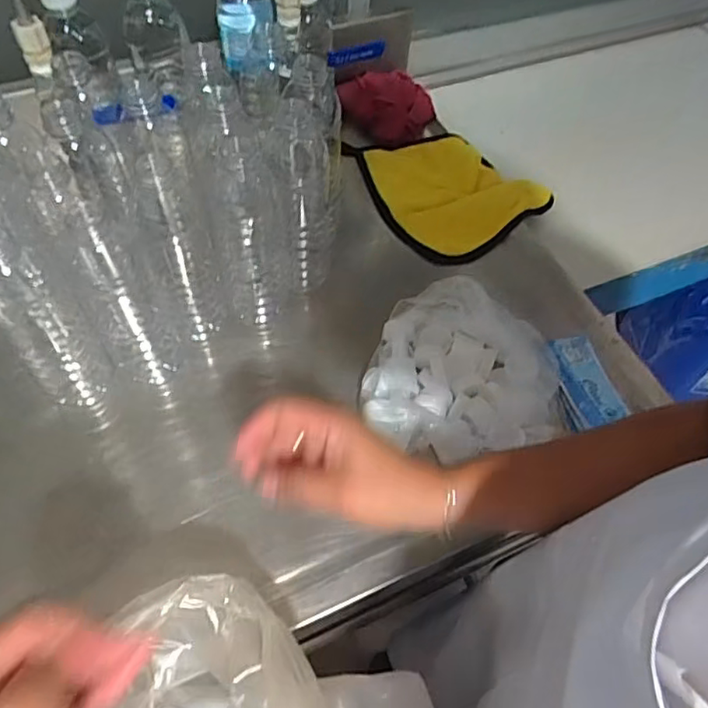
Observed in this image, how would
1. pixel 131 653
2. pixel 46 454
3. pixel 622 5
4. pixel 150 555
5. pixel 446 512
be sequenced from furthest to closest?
pixel 622 5 > pixel 46 454 > pixel 150 555 > pixel 446 512 > pixel 131 653

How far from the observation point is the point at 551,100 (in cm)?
98.3

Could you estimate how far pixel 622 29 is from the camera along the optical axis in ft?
3.20

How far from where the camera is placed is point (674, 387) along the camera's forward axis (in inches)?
58.04

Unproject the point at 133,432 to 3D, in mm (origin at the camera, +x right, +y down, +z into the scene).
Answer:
(-201, 72, 566)

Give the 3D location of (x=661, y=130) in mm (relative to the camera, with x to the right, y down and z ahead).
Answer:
(491, -357, 992)

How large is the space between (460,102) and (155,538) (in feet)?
2.50

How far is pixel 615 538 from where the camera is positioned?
0.31 metres

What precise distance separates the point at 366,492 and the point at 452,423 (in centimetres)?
19.2

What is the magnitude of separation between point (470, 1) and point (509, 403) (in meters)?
0.81

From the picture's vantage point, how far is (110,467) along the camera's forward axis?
547 millimetres

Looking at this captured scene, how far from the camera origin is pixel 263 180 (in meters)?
0.50

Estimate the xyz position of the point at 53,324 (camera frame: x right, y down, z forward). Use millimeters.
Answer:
(-270, -26, 558)

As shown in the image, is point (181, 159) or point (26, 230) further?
point (181, 159)

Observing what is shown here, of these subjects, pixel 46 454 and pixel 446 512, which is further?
pixel 46 454

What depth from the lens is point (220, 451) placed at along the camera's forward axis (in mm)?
556

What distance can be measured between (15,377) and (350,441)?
0.38 meters

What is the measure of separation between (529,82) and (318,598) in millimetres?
832

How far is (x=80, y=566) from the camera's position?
0.50 meters

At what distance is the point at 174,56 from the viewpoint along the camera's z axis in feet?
2.16

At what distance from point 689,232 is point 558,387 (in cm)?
35.1

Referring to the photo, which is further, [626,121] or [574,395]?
[626,121]

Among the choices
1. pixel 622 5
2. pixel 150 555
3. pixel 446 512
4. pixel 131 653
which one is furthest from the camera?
pixel 622 5
